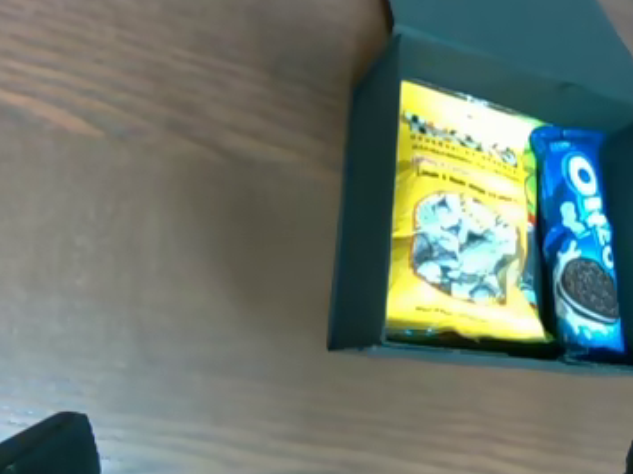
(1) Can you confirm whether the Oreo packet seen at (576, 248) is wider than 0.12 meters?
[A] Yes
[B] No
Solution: [B] No
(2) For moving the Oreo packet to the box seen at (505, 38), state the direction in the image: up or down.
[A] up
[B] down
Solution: [A] up
